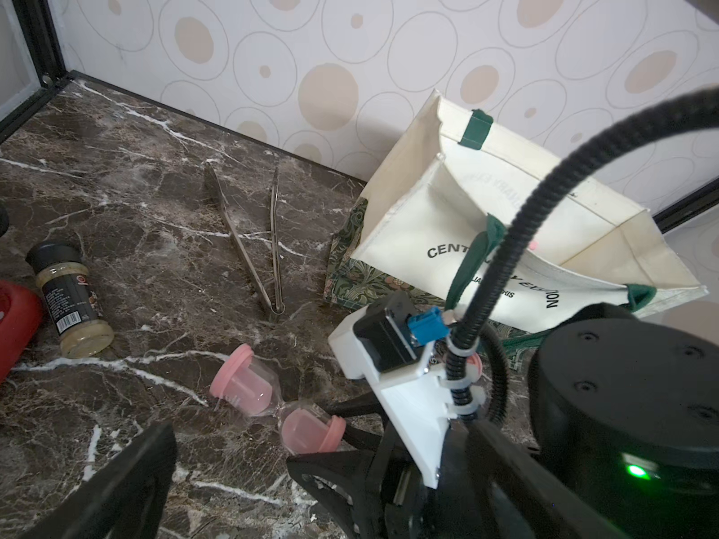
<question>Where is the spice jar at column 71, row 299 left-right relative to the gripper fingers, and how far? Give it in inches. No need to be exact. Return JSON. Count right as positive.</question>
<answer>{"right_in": -9}</answer>
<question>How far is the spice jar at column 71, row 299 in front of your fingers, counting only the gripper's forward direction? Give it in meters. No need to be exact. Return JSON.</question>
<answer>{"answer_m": 0.17}</answer>
